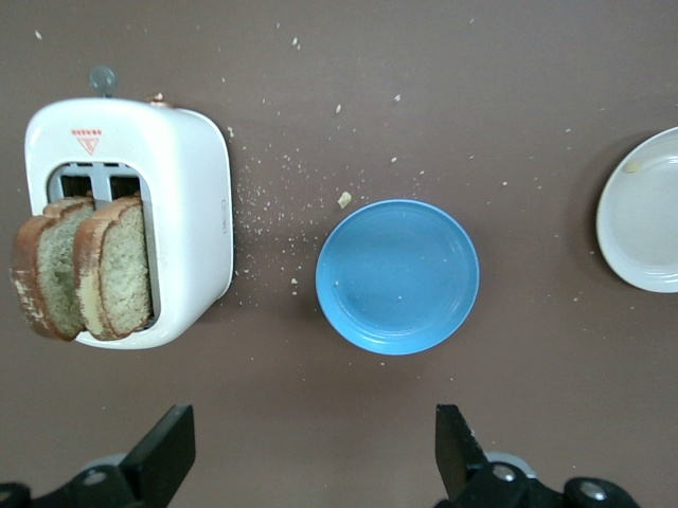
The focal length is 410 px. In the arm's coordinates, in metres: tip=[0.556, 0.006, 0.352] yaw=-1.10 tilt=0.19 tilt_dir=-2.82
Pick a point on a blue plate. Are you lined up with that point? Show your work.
Blue plate: pixel (398, 270)
Where the gripper would land: (341, 233)
Error right in the picture ≈ 0.071 m
Error up in the picture ≈ -0.051 m
Picture right, in the arm's axes = (cos(yaw), sin(yaw)) = (cos(-1.10), sin(-1.10)) = (0.454, -0.891)
Picture up, in the arm's axes = (-sin(yaw), cos(yaw)) = (0.891, 0.454)
Move = error right × picture right + error up × picture up = 0.071 × (0.454, -0.891) + (-0.051) × (0.891, 0.454) = (-0.013, -0.086) m
New position = tip + move = (0.556, 0.006) + (-0.013, -0.086) = (0.543, -0.080) m
Length of the move = √((-0.013)² + (-0.086)²) = 0.087 m
Lined up (within 0.02 m)? 0.087 ≥ 0.02, so no
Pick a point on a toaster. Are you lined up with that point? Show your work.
Toaster: pixel (107, 148)
Where the gripper would land: (341, 233)
Error right in the picture ≈ -0.184 m
Error up in the picture ≈ 0.105 m
Picture right, in the arm's axes = (cos(yaw), sin(yaw)) = (cos(-1.10), sin(-1.10)) = (0.454, -0.891)
Picture up, in the arm's axes = (-sin(yaw), cos(yaw)) = (0.891, 0.454)
Move = error right × picture right + error up × picture up = -0.184 × (0.454, -0.891) + 0.105 × (0.891, 0.454) = (0.010, 0.212) m
New position = tip + move = (0.556, 0.006) + (0.010, 0.212) = (0.566, 0.218) m
Length of the move = √(0.010² + 0.212²) = 0.212 m
Lined up (within 0.02 m)? 0.212 ≥ 0.02, so no
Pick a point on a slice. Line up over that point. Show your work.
Slice: pixel (40, 270)
Where the gripper would land: (341, 233)
Error right in the picture ≈ -0.210 m
Error up in the picture ≈ 0.020 m, ignoring height (the point only appears below the landing spot because of the viewpoint)
Picture right, in the arm's axes = (cos(yaw), sin(yaw)) = (cos(-1.10), sin(-1.10)) = (0.454, -0.891)
Picture up, in the arm's axes = (-sin(yaw), cos(yaw)) = (0.891, 0.454)
Move = error right × picture right + error up × picture up = -0.210 × (0.454, -0.891) + 0.020 × (0.891, 0.454) = (-0.078, 0.196) m
New position = tip + move = (0.556, 0.006) + (-0.078, 0.196) = (0.478, 0.202) m
Length of the move = √((-0.078)² + 0.196²) = 0.211 m
Lined up before moving (within 0.02 m)? 0.211 ≥ 0.02, so no
